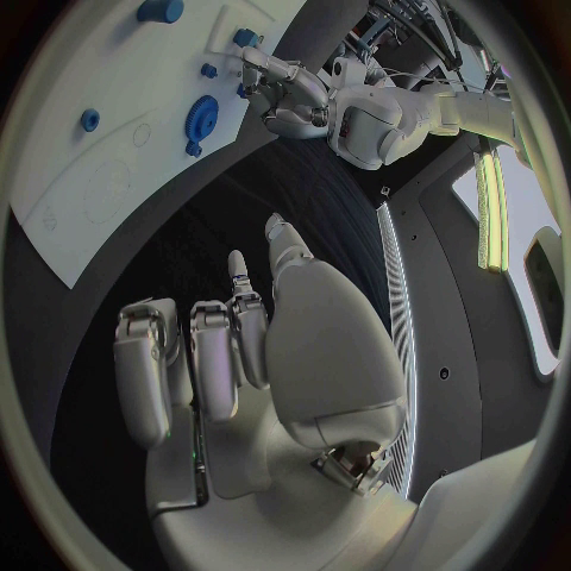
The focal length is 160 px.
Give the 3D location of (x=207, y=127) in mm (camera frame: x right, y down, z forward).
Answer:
(-109, -188, 181)

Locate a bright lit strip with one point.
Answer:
(488, 196)

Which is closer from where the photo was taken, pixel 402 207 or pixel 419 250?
pixel 419 250

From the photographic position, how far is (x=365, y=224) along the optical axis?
1859 millimetres

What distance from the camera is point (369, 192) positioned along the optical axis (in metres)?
2.53

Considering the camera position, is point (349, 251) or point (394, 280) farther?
point (394, 280)

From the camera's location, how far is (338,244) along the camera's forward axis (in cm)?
117.1

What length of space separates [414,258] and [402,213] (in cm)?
89.4

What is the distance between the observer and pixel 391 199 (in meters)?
2.44

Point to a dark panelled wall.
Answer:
(446,358)

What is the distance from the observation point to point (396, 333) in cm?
131.7

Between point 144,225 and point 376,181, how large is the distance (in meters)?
3.29

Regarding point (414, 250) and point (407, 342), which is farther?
point (414, 250)

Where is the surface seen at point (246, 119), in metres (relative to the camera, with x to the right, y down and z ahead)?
(-0.085, -0.332, 0.315)

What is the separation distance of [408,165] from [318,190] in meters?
2.35

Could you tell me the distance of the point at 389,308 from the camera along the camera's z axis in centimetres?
151.4

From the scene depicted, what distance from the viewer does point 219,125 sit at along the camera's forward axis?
23.2cm

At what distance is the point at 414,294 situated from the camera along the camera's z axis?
4.467 feet

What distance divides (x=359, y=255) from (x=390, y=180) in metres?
2.06
